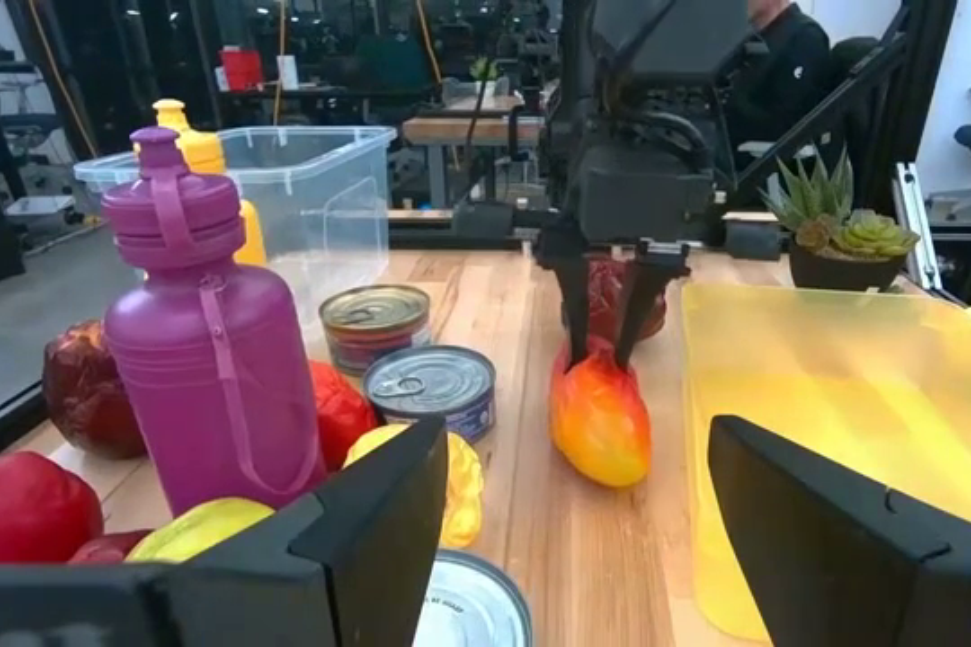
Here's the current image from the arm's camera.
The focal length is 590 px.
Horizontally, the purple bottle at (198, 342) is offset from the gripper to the left.
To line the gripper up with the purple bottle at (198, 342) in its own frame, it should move 0.136 m left and 0.023 m down.
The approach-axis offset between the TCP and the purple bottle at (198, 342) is 0.104 m.
